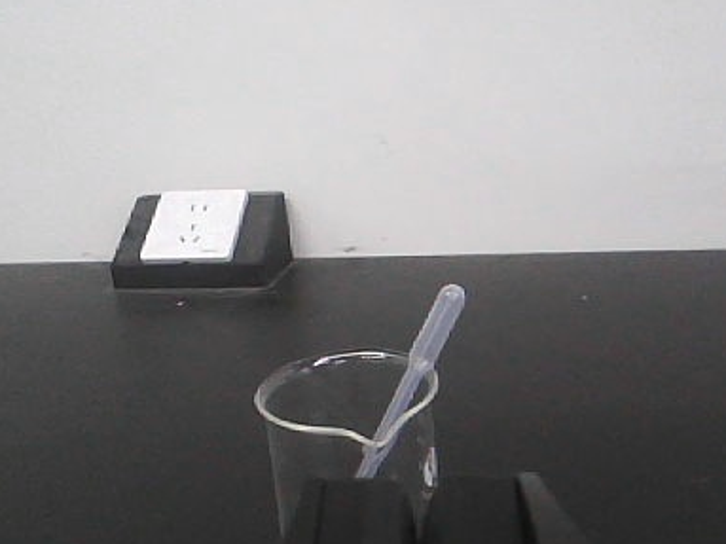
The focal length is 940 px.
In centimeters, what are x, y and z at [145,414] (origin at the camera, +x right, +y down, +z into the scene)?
(-13.9, 9.1, 60.6)

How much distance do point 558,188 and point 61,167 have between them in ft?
1.572

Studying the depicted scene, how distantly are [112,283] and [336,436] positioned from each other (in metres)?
0.583

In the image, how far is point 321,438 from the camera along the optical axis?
0.355 metres

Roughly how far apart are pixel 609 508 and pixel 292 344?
0.312 m

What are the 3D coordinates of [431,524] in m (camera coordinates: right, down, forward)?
(0.008, 0.029, 0.105)

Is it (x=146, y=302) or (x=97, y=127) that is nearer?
(x=146, y=302)

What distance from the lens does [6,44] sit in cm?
90.6

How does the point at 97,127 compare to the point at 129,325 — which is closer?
the point at 129,325

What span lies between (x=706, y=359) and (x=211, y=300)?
1.364 ft

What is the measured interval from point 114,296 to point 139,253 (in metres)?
0.046

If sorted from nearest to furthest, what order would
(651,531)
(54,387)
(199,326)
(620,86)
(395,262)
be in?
1. (651,531)
2. (54,387)
3. (199,326)
4. (620,86)
5. (395,262)

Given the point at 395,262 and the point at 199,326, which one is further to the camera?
the point at 395,262

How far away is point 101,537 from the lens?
18.59 inches

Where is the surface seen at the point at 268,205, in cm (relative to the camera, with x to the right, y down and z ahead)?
(-8.9, -6.2, 88.7)

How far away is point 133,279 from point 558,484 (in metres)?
0.507

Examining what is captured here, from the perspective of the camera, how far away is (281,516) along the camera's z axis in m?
0.406

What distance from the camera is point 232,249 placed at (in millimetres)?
851

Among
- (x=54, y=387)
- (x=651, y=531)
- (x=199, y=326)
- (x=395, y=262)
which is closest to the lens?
(x=651, y=531)

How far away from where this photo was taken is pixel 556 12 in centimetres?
79.8

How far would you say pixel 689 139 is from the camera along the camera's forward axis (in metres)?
0.809

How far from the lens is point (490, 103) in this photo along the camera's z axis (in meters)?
0.834

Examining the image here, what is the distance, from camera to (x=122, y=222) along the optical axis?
94.5 cm
